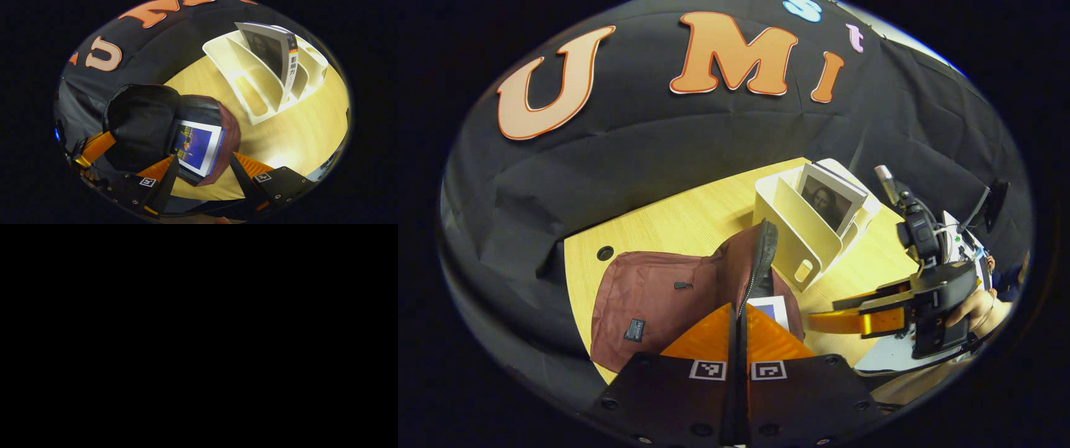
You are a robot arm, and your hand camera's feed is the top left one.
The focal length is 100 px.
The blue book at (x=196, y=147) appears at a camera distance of 10.8in.
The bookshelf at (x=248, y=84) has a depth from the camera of 11.5in.
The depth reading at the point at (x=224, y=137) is 9.6in.
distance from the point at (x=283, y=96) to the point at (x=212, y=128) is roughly 7.8in
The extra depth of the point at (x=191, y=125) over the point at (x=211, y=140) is 2.3in.
